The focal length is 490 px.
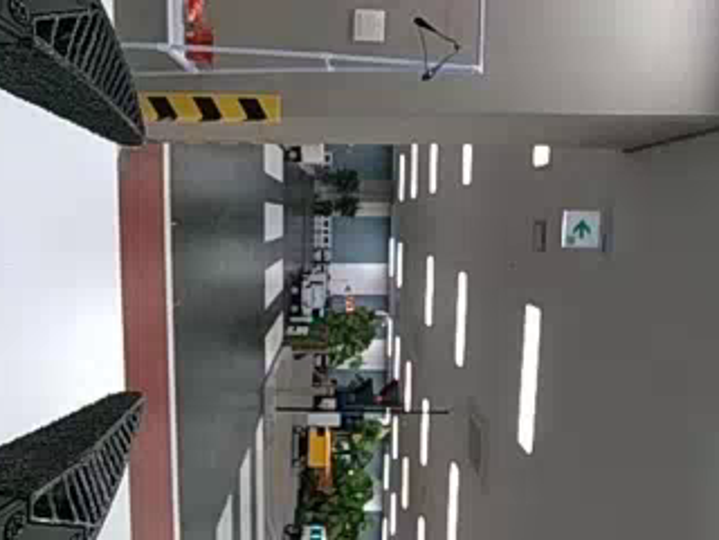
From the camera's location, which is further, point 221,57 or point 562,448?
point 562,448

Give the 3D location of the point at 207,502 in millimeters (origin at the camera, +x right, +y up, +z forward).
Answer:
(-1233, -1889, 3884)

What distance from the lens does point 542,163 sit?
3.979 meters

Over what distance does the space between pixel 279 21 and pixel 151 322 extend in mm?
1803

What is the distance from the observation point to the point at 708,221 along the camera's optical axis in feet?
7.268

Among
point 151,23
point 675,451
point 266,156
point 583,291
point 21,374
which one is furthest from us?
point 266,156

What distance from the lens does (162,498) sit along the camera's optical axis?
298.9 cm

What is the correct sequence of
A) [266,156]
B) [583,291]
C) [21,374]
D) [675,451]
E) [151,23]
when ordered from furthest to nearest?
[266,156] > [583,291] > [675,451] > [151,23] > [21,374]

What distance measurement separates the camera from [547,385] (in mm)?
3917

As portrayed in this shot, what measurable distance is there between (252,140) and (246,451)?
3.915m

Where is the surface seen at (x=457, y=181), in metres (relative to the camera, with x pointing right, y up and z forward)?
(1.388, 1.272, 7.028)

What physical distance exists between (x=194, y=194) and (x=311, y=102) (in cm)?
184.0

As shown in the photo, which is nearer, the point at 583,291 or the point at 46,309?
the point at 46,309

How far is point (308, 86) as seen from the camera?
1973 mm

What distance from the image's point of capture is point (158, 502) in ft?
9.560

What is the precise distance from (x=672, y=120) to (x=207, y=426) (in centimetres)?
368.8

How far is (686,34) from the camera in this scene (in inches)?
78.52

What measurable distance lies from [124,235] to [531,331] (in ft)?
10.571

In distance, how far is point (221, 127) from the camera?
2206mm

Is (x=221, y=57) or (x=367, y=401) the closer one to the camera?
(x=221, y=57)

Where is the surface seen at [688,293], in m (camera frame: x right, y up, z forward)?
(1.542, -0.110, 2.339)

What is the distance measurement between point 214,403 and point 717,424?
3.451 meters

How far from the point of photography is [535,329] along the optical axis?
13.388ft
